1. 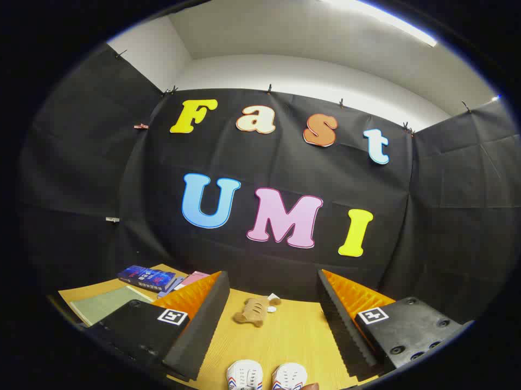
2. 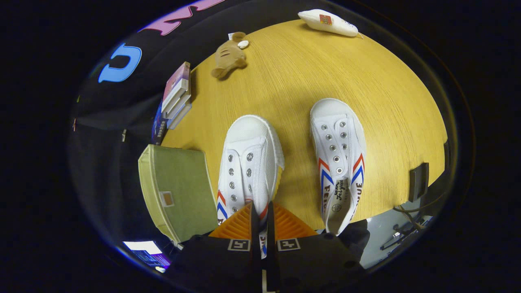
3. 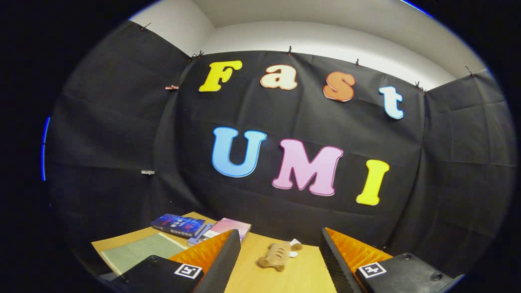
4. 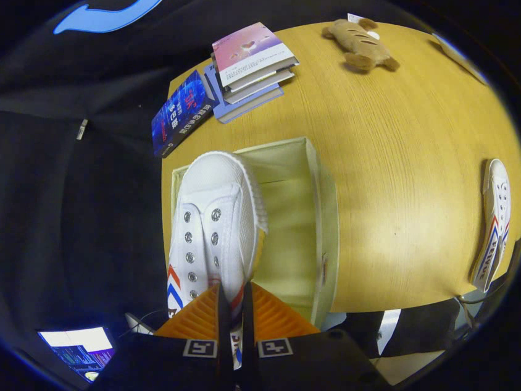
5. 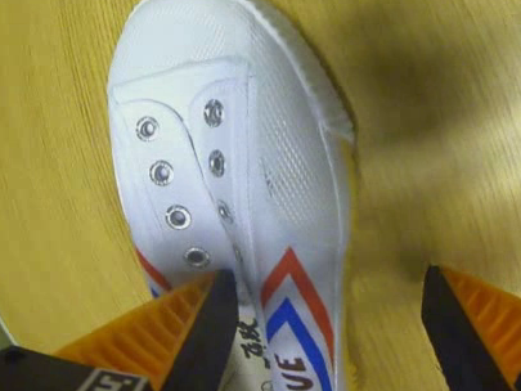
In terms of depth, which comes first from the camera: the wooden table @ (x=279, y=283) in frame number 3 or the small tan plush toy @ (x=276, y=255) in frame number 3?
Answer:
The wooden table.
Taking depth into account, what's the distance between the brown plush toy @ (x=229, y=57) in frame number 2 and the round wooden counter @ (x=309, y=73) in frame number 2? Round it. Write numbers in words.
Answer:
Twenty-five centimetres.
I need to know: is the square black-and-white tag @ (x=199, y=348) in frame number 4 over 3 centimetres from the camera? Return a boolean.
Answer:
True
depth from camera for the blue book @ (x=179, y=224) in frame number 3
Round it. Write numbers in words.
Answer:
Sixty-four centimetres.
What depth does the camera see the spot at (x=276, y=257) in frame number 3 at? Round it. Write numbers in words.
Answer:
Fifty centimetres.
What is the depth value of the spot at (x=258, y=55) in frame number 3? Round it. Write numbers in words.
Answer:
One hundred nine centimetres.
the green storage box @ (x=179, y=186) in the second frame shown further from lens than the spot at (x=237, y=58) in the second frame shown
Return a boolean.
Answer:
False
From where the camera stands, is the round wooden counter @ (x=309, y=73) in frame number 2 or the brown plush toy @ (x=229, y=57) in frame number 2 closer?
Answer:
The round wooden counter.
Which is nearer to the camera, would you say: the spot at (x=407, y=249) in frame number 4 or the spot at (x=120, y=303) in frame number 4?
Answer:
The spot at (x=407, y=249) in frame number 4.
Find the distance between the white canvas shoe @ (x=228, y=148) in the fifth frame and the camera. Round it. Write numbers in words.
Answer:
Fourteen centimetres.
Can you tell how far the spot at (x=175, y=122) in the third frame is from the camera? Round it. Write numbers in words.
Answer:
One hundred twenty centimetres.
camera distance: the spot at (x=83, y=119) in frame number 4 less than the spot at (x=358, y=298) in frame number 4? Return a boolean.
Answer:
False
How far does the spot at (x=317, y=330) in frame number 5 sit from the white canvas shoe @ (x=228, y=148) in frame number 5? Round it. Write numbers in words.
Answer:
Eight centimetres.
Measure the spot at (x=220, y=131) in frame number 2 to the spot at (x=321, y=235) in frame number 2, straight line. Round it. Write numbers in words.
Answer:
Thirty-five centimetres.
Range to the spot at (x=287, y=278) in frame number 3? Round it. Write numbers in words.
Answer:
Forty centimetres.
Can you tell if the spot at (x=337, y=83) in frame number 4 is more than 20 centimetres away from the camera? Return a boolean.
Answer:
True
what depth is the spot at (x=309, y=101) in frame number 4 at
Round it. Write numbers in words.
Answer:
Thirty-five centimetres.
